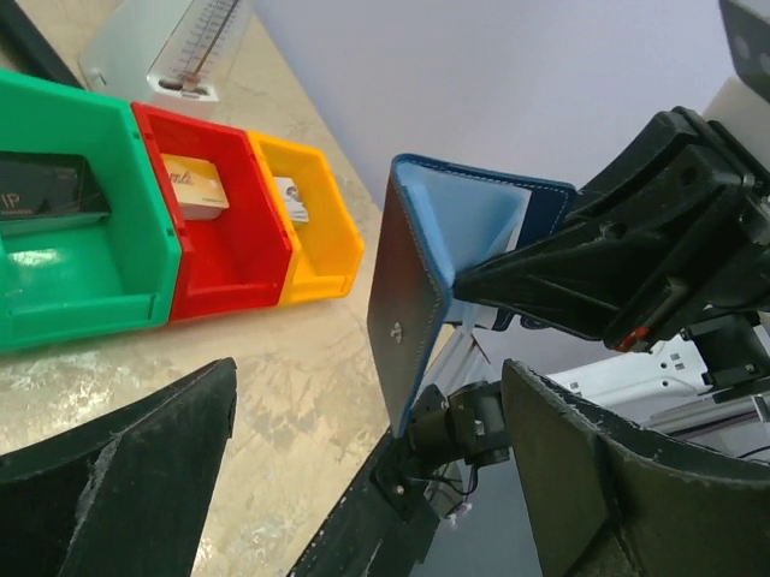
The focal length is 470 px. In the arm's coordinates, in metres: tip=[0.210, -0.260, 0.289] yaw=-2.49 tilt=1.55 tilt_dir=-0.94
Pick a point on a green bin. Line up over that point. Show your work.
Green bin: at (94, 279)
Where the gripper would land: (57, 527)
Error right in the image ~ -0.047 m, ignoring height (the point only appears right of the landing spot because of the viewpoint)
Error up in the image ~ 0.176 m
Image right, in the arm's axes = (cos(yaw), sin(yaw)) = (cos(-2.49), sin(-2.49)) = (-0.795, -0.606)
Image up, in the arm's axes = (-sin(yaw), cos(yaw)) = (0.606, -0.795)
Move = error right * image right + error up * image up = -0.047 * (-0.795, -0.606) + 0.176 * (0.606, -0.795) = (0.144, -0.111) m
Goal = tip + move = (0.210, -0.260) + (0.144, -0.111) = (0.354, -0.371) m
Distance to move = sqrt(0.144**2 + (-0.111)**2) = 0.182 m
Already lined up (within 0.02 m)? 0.182 >= 0.02, so no
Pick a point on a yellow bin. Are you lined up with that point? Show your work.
Yellow bin: at (327, 245)
Where the gripper would land: (57, 527)
Error right in the image ~ 0.155 m
Error up in the image ~ 0.341 m
Image right, in the arm's axes = (cos(yaw), sin(yaw)) = (cos(-2.49), sin(-2.49)) = (-0.795, -0.606)
Image up, in the arm's axes = (-sin(yaw), cos(yaw)) = (0.606, -0.795)
Move = error right * image right + error up * image up = 0.155 * (-0.795, -0.606) + 0.341 * (0.606, -0.795) = (0.083, -0.365) m
Goal = tip + move = (0.210, -0.260) + (0.083, -0.365) = (0.293, -0.625) m
Distance to move = sqrt(0.083**2 + (-0.365)**2) = 0.374 m
Lined up (within 0.02 m)? 0.374 >= 0.02, so no
